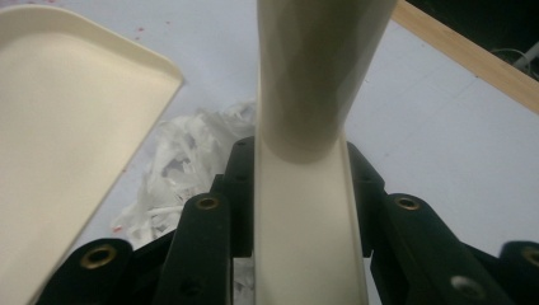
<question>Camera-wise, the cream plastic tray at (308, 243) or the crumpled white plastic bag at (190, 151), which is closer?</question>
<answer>cream plastic tray</answer>
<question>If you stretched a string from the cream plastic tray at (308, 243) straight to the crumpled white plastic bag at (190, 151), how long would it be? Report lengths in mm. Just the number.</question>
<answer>108</answer>
